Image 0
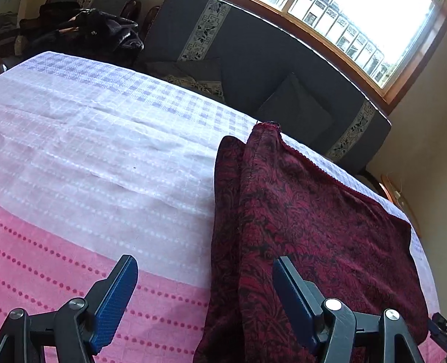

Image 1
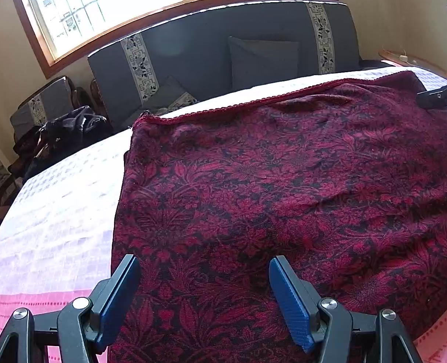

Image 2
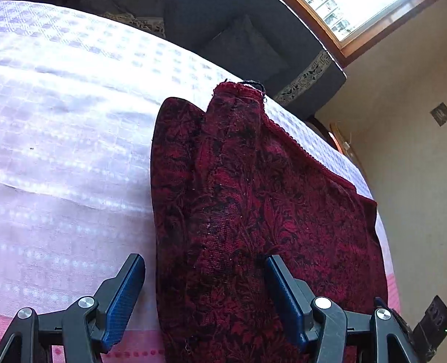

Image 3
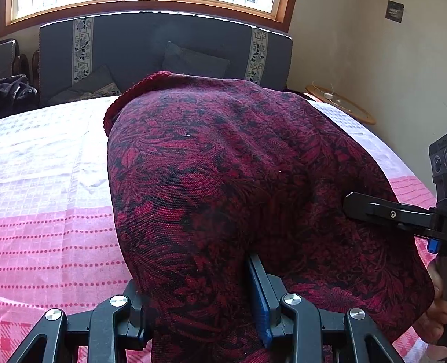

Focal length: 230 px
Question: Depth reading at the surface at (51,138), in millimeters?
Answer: roughly 318 millimeters

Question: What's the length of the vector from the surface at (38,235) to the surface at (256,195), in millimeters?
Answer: roughly 240 millimeters

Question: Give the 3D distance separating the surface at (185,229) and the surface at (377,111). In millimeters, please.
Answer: roughly 1948 millimeters

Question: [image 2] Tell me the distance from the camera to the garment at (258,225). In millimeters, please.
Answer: roughly 117 millimeters

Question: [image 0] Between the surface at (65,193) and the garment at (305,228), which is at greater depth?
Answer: the garment at (305,228)

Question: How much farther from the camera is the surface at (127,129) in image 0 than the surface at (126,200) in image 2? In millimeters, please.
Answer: 118 millimeters

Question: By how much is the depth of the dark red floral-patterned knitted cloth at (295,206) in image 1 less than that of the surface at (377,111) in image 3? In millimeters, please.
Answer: 1308 millimeters

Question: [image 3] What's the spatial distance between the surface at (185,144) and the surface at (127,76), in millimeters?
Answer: roughly 1226 millimeters

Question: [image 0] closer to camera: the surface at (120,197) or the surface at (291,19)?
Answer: the surface at (120,197)

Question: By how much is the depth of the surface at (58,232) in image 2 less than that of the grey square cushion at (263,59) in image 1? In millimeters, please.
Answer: 869 millimeters

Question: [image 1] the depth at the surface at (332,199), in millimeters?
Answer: roughly 134 millimeters

